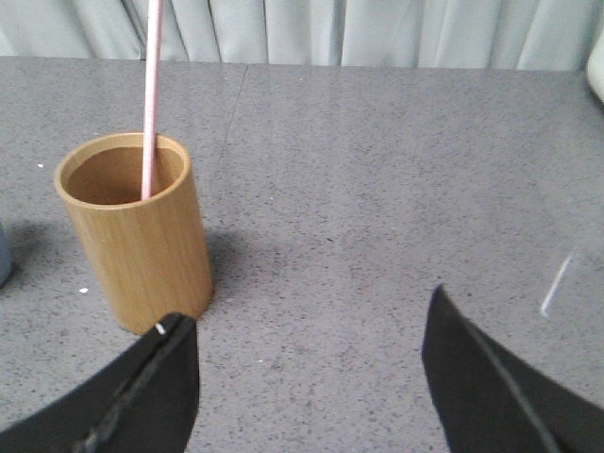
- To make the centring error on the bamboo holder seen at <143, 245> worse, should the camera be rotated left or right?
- Right
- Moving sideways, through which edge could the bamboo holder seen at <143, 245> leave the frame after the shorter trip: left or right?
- Left
